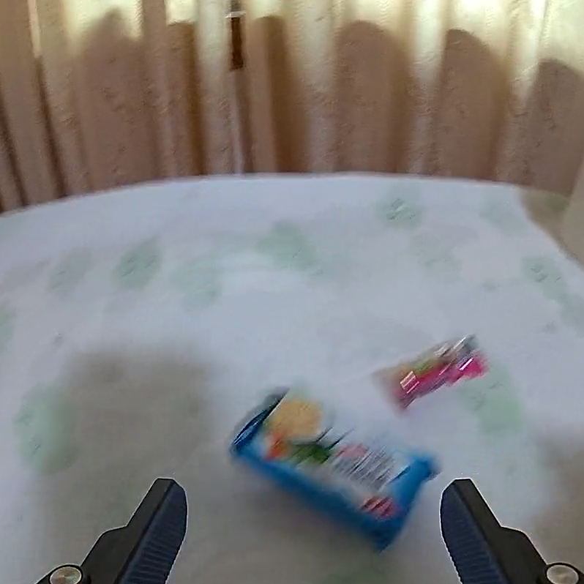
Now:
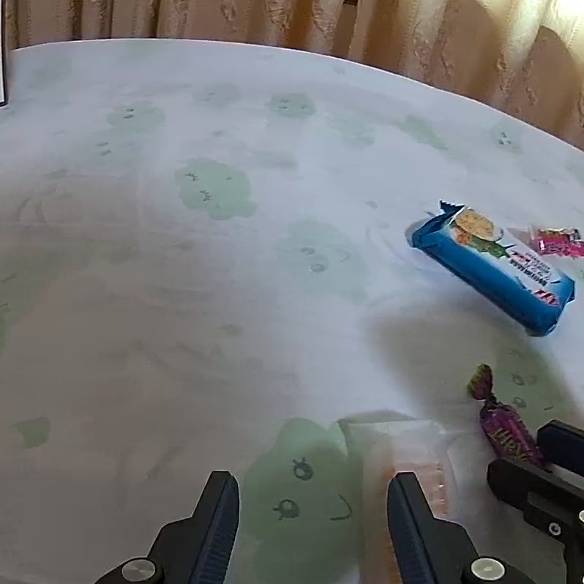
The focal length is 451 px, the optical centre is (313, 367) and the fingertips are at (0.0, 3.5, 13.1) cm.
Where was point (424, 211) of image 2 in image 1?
[253, 400]
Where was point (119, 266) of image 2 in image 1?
out of view
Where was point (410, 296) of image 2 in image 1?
[222, 536]
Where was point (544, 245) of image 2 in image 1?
[415, 389]
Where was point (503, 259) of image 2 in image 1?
[324, 466]
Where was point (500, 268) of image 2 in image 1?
[318, 484]
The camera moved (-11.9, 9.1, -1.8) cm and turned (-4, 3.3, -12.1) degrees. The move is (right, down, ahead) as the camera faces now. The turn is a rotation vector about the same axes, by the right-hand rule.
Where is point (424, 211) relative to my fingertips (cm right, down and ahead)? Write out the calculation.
Match in image 1: (253, 400)
Lens distortion: large, but it mostly cancels out here
Corrected for the turn = (253, 400) rotated by (4, -3.3, 12.1) degrees = (224, 353)
Disparity in x = 224 − 424 = -200 px
Pixels from centre = 224 − 313 = -89 px
Depth = (focal length × move right − pixels from centre × move ahead) ÷ disparity = (451 × (-11.9) − (-89) × (-1.8)) ÷ (-200) = (-5366.9 − 160.2) ÷ (-200) = -5527.1 ÷ (-200) = 27.6 cm
Right of the camera ≈ 7.3 cm
Down from the camera ≈ -10.2 cm
Offset = (right, down, depth) − fingertips = (7.3, -10.2, 27.6) − (0.0, 3.5, 13.1) = (7.3, -13.7, 14.5) cm
Would the fingertips close on that exact spot? no
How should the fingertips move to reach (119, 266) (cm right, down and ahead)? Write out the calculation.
Match in image 1: out of view, so can't triangulate
Depth ≈ 19.2 cm
Right of the camera ≈ -9.0 cm
Down from the camera ≈ -4.7 cm
Offset = (right, down, depth) − fingertips = (-9.0, -4.7, 19.2) − (0.0, 3.5, 13.1) = (-9.0, -8.2, 6.1) cm
Would the fingertips close on that exact spot? no
